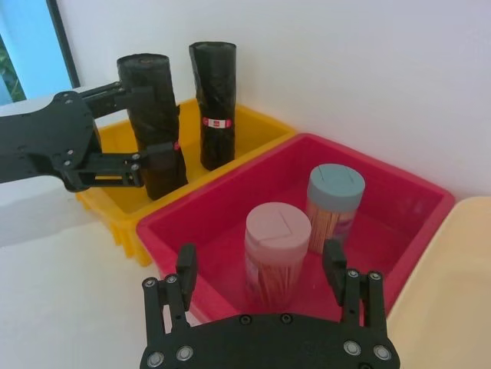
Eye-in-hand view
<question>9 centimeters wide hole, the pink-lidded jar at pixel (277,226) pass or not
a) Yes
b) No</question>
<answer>a</answer>
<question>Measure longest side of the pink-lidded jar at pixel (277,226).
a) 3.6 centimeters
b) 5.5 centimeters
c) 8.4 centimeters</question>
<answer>c</answer>
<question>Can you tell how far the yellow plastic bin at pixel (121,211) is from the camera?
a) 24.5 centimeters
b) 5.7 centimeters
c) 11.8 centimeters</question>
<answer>a</answer>
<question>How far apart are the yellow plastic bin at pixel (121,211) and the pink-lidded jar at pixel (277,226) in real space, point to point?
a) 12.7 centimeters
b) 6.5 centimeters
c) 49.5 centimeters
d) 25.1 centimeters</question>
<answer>a</answer>
